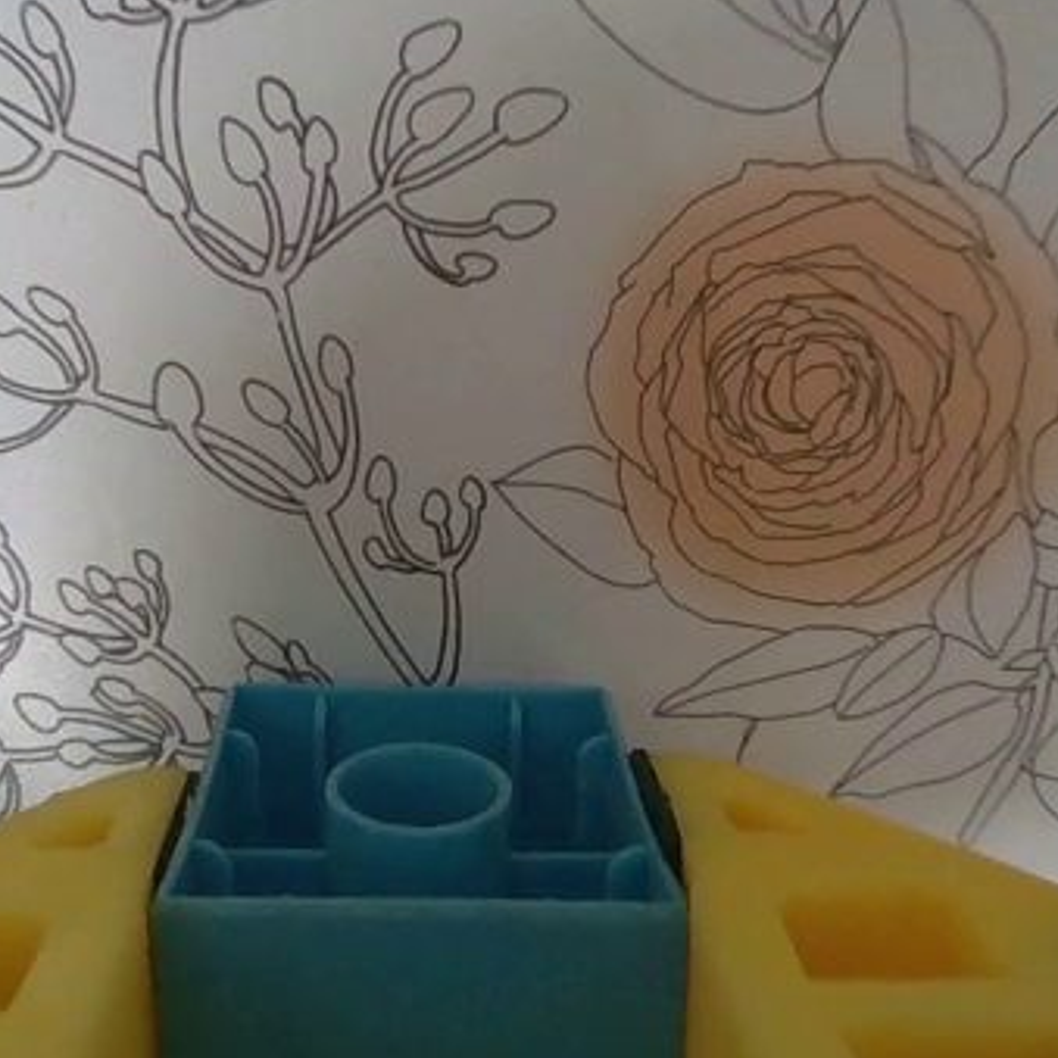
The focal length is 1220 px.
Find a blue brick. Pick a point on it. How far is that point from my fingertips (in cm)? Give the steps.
Where the fingertips would meet: pixel (411, 825), depth ≈ 9.3 cm
Blue brick: pixel (419, 987), depth ≈ 7.3 cm
Ahead = object depth - fingertip depth = 7.3 - 9.3 = -2.0 cm
Right of the fingertips ≈ 0.0 cm
Down from the fingertips ≈ 0.2 cm
Distance = √(ahead² + right² + down²) = √((-2.0)² + 0.0² + 0.2²) = 2.0 cm
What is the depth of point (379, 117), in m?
0.100
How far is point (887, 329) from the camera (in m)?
0.102
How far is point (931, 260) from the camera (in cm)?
10.1
